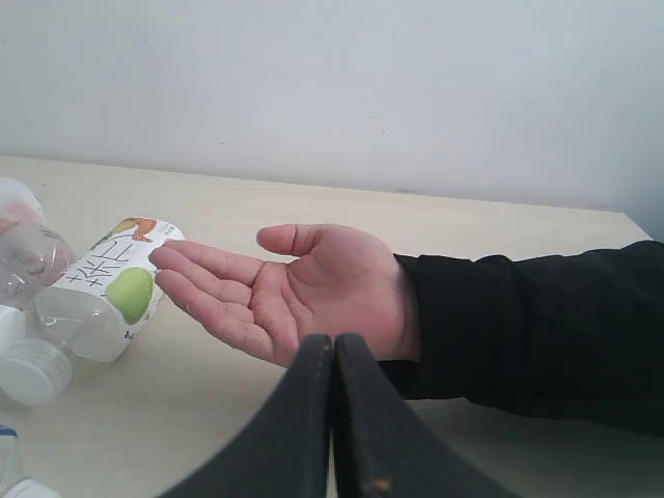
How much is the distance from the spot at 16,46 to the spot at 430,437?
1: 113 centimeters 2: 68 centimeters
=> 2
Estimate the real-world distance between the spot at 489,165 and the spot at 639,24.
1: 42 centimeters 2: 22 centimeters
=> 2
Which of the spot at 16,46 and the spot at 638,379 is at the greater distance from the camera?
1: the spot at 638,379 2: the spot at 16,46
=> 2
